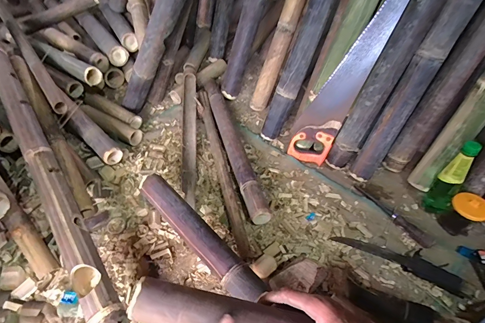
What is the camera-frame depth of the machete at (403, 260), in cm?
71.5
